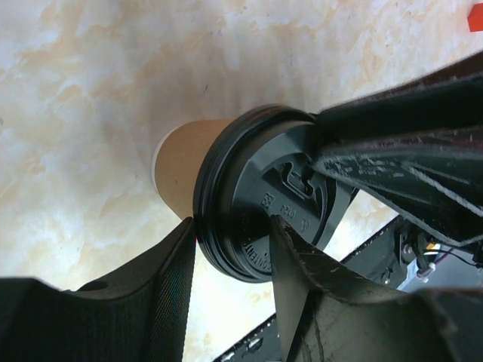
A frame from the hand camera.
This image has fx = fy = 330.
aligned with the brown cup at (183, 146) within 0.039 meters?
Yep
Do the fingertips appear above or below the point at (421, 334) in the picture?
In the picture, the fingertips are above the point at (421, 334).
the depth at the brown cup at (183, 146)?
It's about 0.187 meters away.
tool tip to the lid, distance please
0.025 meters away.
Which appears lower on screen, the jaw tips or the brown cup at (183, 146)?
In the picture, the jaw tips appear lower than the brown cup at (183, 146).
